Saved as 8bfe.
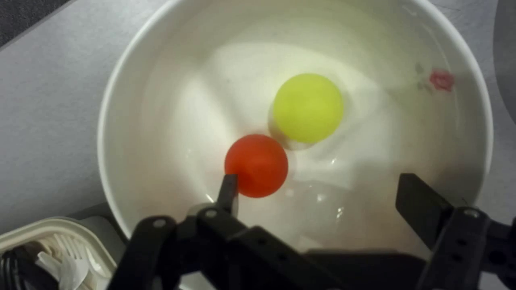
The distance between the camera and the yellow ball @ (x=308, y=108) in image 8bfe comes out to 16.8 centimetres.
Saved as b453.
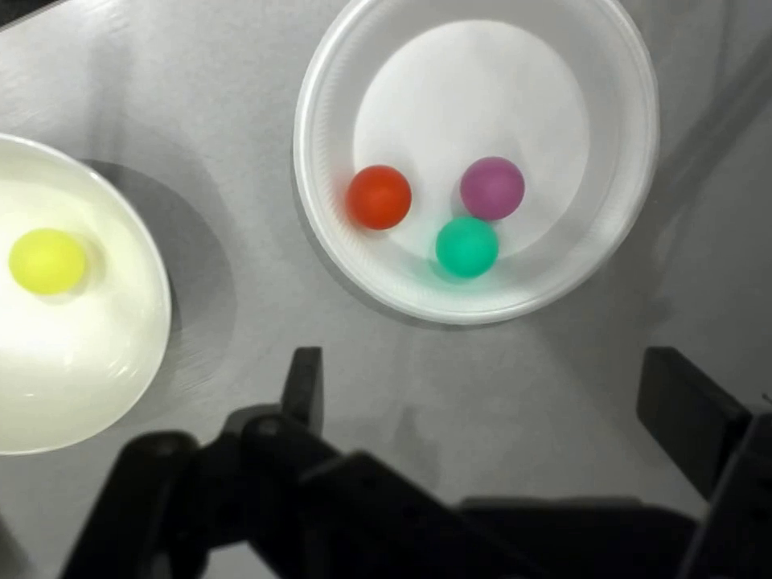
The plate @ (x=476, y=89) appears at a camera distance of 36.9 centimetres.
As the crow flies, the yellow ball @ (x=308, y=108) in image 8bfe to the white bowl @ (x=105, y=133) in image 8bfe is 10.8 centimetres.
